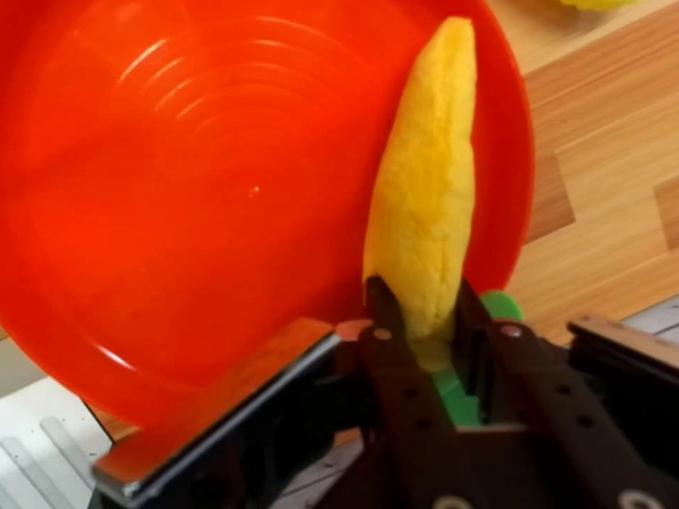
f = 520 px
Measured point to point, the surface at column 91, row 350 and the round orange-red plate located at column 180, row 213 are 6.4cm apart.
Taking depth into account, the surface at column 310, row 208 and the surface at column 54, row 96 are 9.3cm apart.
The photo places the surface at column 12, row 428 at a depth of 23.4cm.
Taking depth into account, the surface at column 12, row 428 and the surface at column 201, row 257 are 12.9cm apart.
